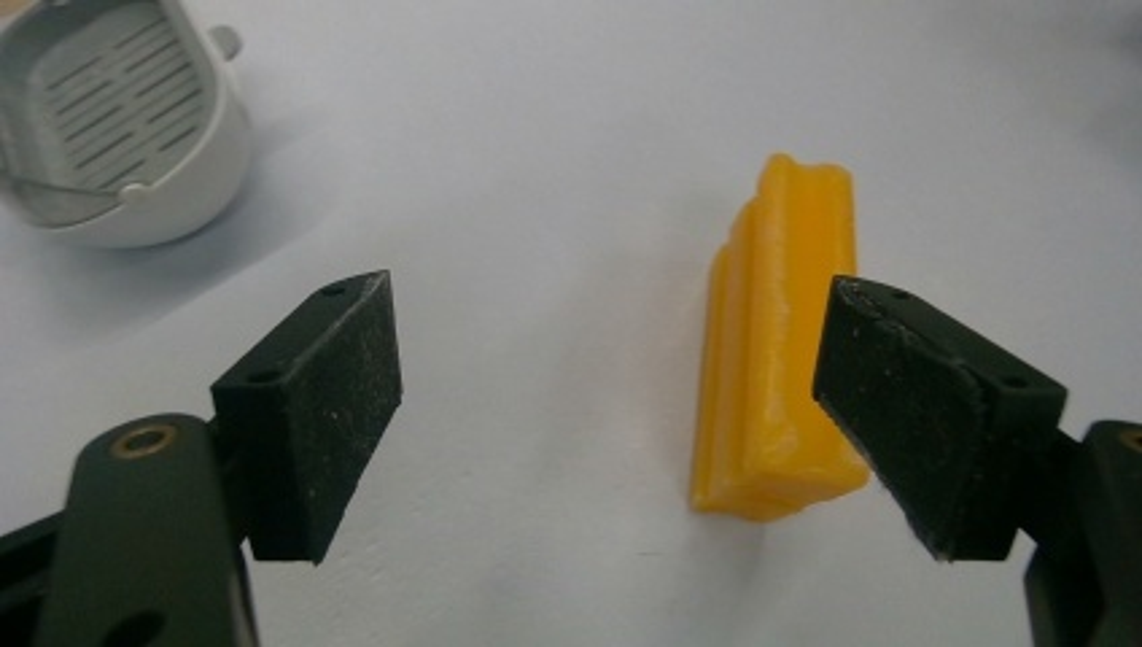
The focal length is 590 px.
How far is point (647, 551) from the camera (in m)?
0.195
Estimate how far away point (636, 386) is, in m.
0.223
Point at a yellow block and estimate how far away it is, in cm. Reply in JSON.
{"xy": [779, 462], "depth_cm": 14.5}
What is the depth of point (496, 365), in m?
0.223
